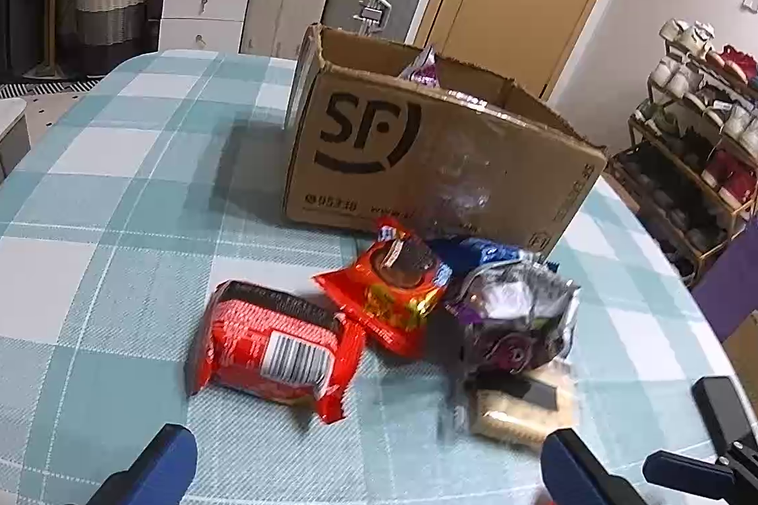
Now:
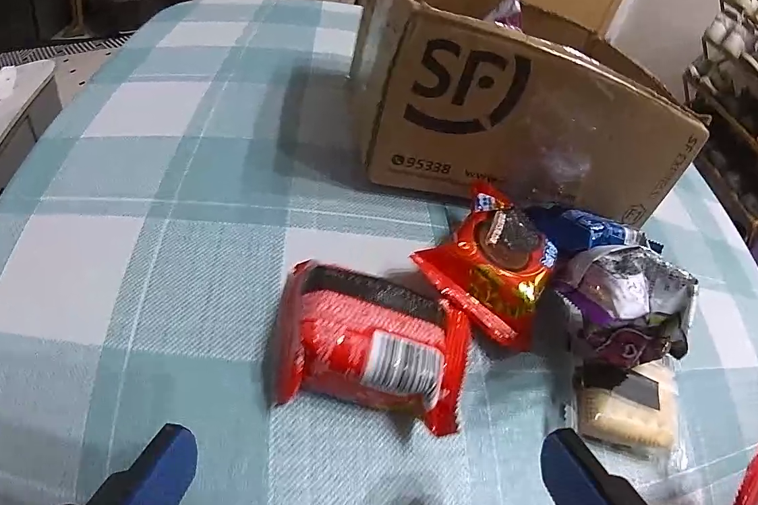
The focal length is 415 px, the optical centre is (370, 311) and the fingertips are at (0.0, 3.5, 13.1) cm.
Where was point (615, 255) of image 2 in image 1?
[498, 269]
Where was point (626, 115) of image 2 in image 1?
[518, 150]
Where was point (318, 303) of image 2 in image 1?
[228, 308]
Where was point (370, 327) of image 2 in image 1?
[269, 328]
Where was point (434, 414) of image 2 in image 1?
[323, 404]
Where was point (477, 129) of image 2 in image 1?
[377, 169]
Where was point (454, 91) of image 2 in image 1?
[355, 136]
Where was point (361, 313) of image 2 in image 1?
[262, 317]
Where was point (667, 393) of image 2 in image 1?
[566, 398]
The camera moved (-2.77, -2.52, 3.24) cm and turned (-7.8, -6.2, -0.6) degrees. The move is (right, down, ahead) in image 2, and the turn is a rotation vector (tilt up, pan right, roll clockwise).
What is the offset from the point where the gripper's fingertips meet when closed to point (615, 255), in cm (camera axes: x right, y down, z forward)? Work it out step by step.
Match in image 1: (498, 269)
Lens distortion: too large to triangulate
Estimated depth ≈ 18.8 cm
Right of the camera ≈ 12.8 cm
Down from the camera ≈ -2.9 cm
Offset = (right, down, depth) − fingertips = (12.8, -2.9, 18.8) − (0.0, 3.5, 13.1) = (12.8, -6.4, 5.7) cm
Is that point where the fingertips would close? no
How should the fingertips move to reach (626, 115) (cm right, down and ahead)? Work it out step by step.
Match in image 1: (518, 150)
Lens distortion: too large to triangulate
Estimated depth ≈ 20.2 cm
Right of the camera ≈ 16.0 cm
Down from the camera ≈ -12.3 cm
Offset = (right, down, depth) − fingertips = (16.0, -12.3, 20.2) − (0.0, 3.5, 13.1) = (16.0, -15.8, 7.1) cm
Is that point where the fingertips would close? no
